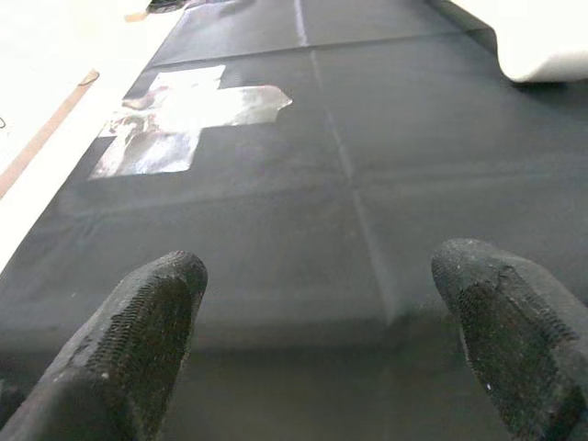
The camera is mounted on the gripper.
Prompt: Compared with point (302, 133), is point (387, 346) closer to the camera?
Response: Yes

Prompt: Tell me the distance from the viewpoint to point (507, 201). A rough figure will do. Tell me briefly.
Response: In this image, the depth of point (507, 201) is roughly 21 centimeters.

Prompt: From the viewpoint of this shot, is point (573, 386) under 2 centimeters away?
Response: No

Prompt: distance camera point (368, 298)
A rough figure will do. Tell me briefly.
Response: The depth of point (368, 298) is 18 centimeters.

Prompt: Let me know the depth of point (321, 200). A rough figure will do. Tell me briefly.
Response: Along the camera's viewing axis, point (321, 200) is 23 centimeters out.

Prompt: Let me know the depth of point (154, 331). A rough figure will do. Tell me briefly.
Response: The distance between the lens and point (154, 331) is 7 centimeters.

